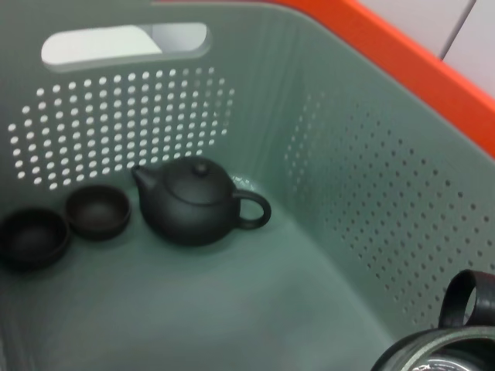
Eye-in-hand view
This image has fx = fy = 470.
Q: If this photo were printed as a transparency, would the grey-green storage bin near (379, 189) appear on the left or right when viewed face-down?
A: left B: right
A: A: left
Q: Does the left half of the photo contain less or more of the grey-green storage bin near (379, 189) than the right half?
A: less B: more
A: A: less
